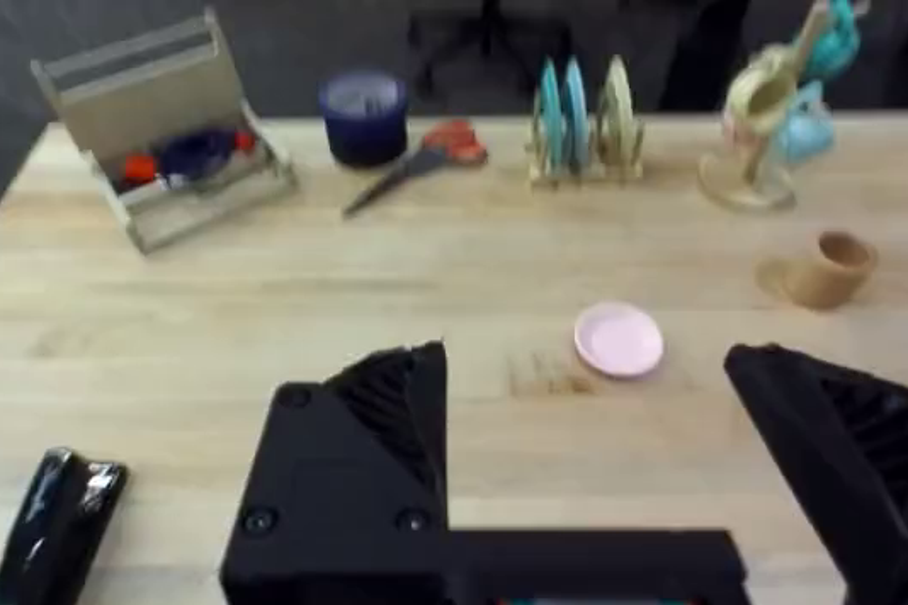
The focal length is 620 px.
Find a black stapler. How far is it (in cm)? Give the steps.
Position in the image: (55, 527)
Edge pixels: (14, 521), (96, 554)
Size in the image = sqrt((96 - 14)^2 + (554 - 521)^2) = 88 px
Physical size: about 6.2 cm
Depth = focal length * physical size / size in the image = 620 * 6.2 / 88 = 43.7 cm
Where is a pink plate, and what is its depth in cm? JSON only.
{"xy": [618, 340], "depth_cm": 56.2}
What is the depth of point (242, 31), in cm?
253.6
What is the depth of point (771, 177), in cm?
69.2
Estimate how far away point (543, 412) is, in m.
0.524
